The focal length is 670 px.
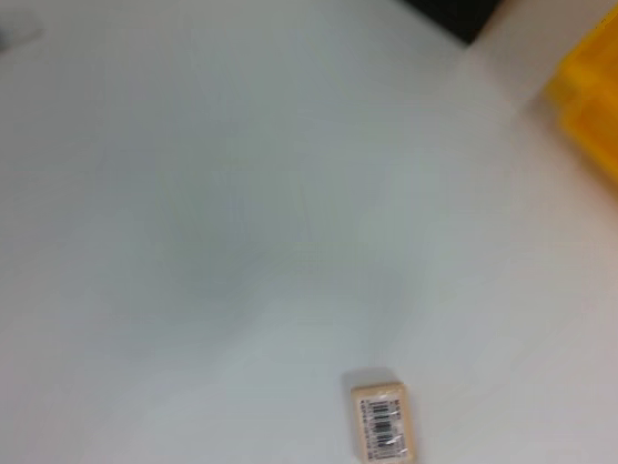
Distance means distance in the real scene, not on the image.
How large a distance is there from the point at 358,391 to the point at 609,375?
104 mm

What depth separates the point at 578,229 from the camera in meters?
0.289

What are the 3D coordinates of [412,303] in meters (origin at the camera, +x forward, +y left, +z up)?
(0.286, -0.044, -0.030)

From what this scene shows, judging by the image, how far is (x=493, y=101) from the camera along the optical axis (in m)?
0.300

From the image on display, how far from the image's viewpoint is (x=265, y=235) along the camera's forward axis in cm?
28.9

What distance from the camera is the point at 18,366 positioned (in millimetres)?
282

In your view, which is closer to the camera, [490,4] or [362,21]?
[490,4]

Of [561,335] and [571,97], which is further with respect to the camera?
[561,335]

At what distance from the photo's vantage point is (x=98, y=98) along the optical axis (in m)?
0.300

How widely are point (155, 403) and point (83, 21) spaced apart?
0.173m

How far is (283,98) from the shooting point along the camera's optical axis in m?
0.300

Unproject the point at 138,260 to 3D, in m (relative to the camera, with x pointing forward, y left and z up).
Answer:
(0.288, 0.073, -0.012)

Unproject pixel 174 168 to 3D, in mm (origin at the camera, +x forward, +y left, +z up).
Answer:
(295, 59, 28)

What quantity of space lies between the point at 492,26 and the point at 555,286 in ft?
0.392

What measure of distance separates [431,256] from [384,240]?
2.1 centimetres

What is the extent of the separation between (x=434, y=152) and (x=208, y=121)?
0.101 metres

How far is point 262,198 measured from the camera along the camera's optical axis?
292mm

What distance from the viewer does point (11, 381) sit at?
0.281 metres

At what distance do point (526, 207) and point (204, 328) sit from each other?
0.483 ft

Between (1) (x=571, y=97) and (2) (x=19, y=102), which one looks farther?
(2) (x=19, y=102)

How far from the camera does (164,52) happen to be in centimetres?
30.3
